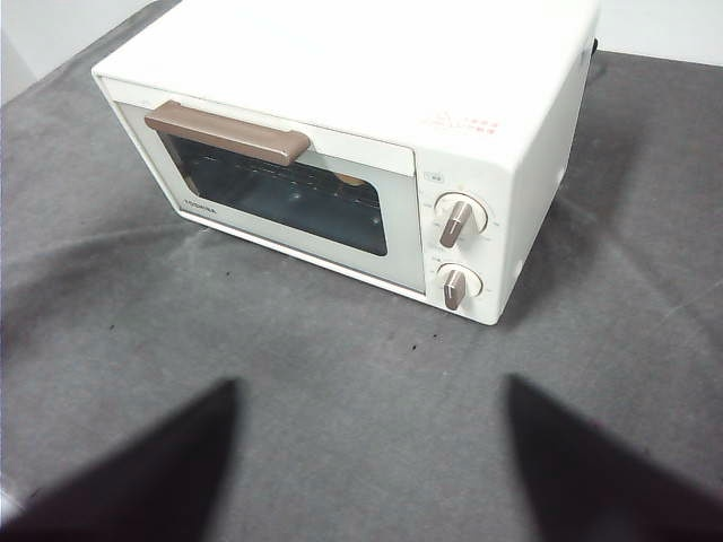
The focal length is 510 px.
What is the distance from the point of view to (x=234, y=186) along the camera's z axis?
20.45 inches

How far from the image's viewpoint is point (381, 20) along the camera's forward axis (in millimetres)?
408

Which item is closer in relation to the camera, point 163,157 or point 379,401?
point 379,401

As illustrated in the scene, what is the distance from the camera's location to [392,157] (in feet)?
1.092

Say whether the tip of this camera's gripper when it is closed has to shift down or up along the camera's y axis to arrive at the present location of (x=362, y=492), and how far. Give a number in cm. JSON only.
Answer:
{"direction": "down", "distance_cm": 13.8}

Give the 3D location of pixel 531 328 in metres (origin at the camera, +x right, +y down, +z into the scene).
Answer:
(0.142, 0.052, 0.452)

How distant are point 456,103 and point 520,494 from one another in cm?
27.9

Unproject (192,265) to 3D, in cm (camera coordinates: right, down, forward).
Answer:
(-19.1, -0.4, 54.8)

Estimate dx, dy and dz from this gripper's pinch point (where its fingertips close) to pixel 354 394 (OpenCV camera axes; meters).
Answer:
(-0.015, 0.077, 0.310)

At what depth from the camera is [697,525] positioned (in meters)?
0.065

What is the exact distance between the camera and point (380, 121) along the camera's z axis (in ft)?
1.085

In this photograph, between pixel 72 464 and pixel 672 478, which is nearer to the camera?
pixel 672 478

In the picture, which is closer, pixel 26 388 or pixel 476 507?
pixel 476 507

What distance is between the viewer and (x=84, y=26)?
1.066 metres

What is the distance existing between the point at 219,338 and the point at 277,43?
0.267 meters

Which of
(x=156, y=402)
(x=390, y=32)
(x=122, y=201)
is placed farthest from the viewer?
(x=122, y=201)

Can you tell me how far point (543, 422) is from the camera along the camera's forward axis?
0.307 ft

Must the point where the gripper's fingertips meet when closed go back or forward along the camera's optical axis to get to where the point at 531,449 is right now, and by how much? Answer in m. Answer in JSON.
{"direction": "back", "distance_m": 0.024}

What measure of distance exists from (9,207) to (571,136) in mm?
667

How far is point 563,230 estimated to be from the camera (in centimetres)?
51.5

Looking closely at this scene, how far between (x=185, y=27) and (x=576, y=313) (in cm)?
42.3

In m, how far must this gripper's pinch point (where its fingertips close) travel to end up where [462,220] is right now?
0.219

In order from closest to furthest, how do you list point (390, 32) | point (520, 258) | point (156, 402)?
point (390, 32) < point (520, 258) < point (156, 402)

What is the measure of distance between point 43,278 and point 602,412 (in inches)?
22.63

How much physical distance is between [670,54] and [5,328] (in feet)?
2.781

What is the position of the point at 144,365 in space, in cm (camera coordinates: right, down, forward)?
(-21.1, 8.9, 47.7)

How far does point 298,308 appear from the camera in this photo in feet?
1.628
